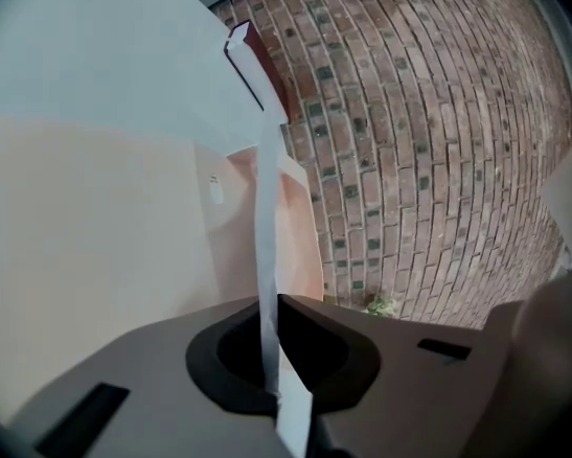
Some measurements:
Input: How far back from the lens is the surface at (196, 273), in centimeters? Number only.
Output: 12.2
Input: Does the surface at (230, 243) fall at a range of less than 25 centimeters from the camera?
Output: yes
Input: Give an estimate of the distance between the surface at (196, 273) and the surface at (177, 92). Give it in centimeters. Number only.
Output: 17.7
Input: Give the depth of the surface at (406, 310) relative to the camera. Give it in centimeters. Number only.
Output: 64.2
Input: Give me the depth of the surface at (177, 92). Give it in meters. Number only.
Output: 0.104
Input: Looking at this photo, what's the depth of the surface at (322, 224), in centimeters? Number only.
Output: 56.1
